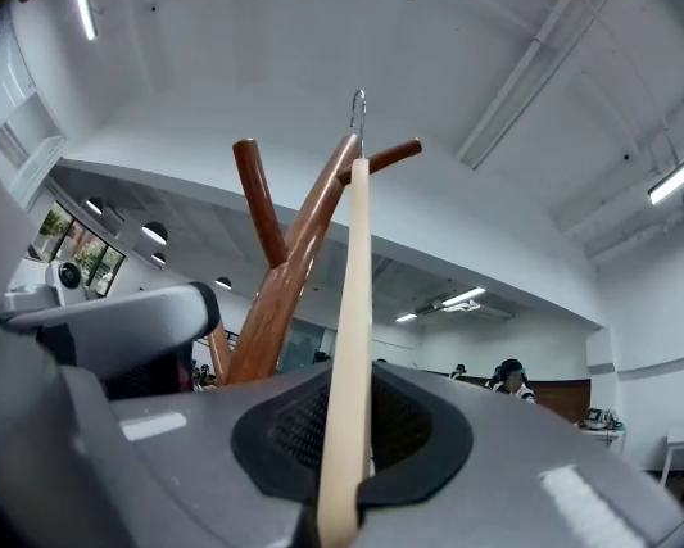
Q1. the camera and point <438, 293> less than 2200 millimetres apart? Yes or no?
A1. no

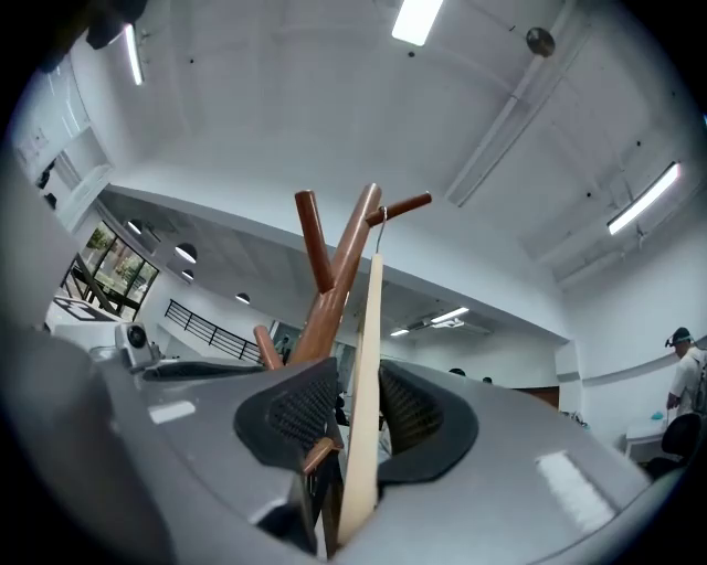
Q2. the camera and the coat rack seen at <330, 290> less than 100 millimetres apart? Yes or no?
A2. no

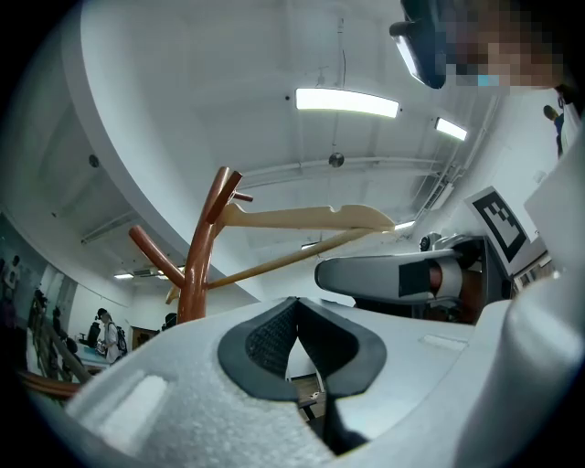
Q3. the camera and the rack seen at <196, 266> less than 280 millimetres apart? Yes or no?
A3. yes

